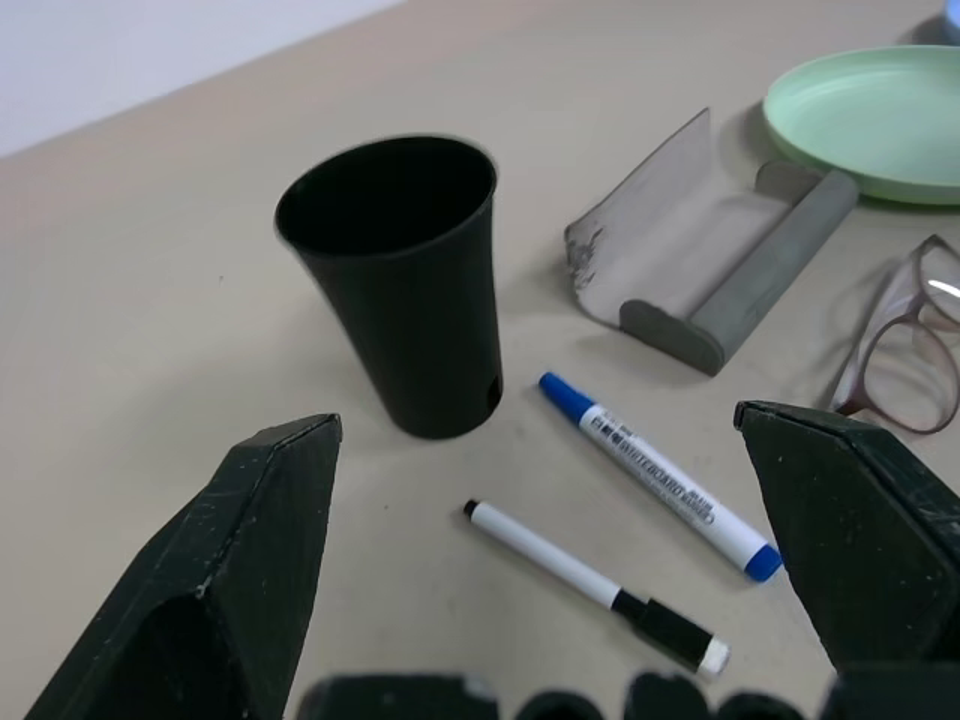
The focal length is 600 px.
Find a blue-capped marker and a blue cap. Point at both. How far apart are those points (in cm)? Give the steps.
Blue-capped marker: at (728, 533), depth ≈ 21.0 cm
Blue cap: at (575, 404), depth ≈ 25.4 cm
Difference across the image ≈ 6.4 cm
Depth difference = 25.4 − 21.0 = 4.4 cm
Distance = √(difference across the image² + depth difference²) = √(6.4² + 4.4²) = 7.8 cm
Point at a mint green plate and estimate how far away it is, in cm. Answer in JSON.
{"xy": [831, 123], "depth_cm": 36.5}
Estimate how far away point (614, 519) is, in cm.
22.7
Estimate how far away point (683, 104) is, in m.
0.40
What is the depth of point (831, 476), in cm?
7.8
